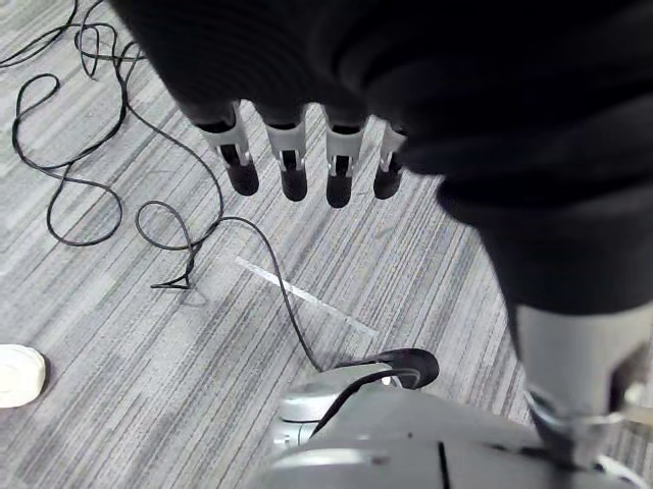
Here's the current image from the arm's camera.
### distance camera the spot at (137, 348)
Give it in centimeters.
Roughly 54.4 centimeters

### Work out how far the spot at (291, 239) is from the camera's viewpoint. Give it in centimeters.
Roughly 62.0 centimeters

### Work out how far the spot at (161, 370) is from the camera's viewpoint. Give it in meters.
Roughly 0.534 meters

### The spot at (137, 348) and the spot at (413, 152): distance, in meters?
Roughly 0.619 meters

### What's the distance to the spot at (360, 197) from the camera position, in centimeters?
Roughly 65.6 centimeters

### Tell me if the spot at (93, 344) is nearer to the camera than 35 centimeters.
No

